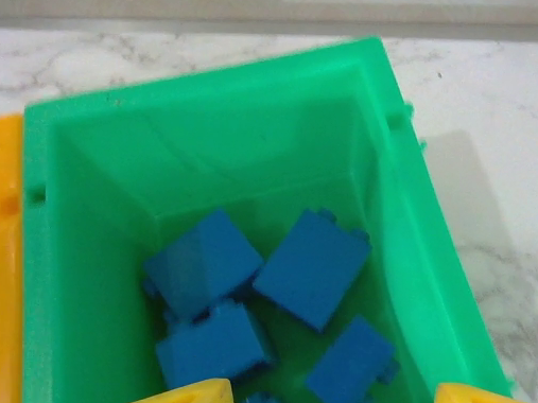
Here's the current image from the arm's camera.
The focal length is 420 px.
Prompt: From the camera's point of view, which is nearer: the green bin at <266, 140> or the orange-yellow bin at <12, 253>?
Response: The orange-yellow bin.

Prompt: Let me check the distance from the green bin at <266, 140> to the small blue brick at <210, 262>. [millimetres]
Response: 52 millimeters.

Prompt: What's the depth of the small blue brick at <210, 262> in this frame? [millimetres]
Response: 163 millimeters.

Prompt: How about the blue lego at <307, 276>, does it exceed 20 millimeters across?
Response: Yes.

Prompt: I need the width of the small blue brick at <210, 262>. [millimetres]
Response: 38 millimeters.

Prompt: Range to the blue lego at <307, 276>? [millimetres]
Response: 160 millimeters.

